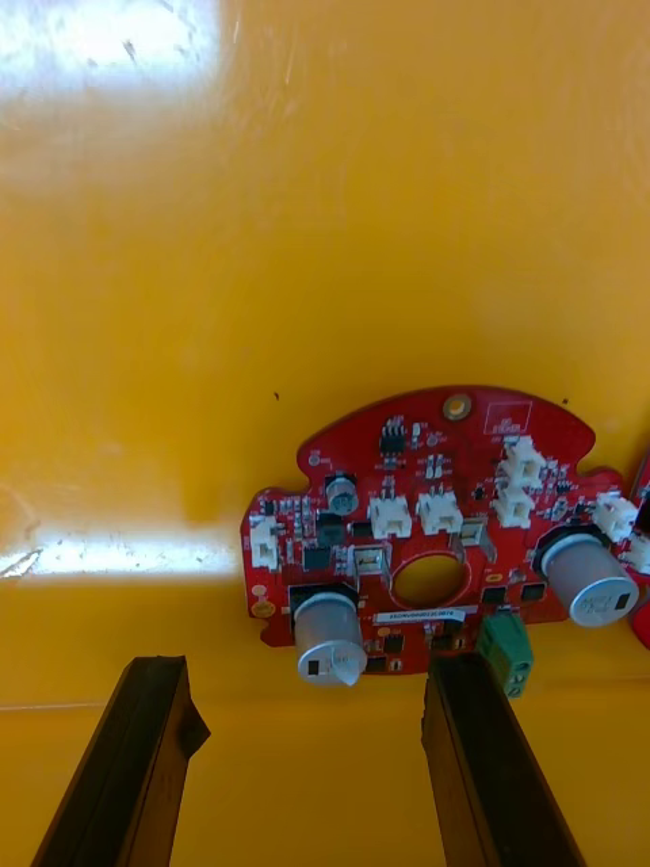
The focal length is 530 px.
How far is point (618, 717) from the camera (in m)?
0.153
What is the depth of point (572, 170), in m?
0.109
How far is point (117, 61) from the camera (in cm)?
9.4
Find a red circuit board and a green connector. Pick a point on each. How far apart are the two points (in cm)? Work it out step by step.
Red circuit board: pixel (467, 455), depth ≈ 11.5 cm
Green connector: pixel (507, 645), depth ≈ 13.4 cm
Offset across the image ≈ 5.2 cm
Depth offset = 13.4 − 11.5 = 1.9 cm
Straight-line distance = √(offset across the image² + depth offset²) = √(5.2² + 1.9²) = 5.5 cm
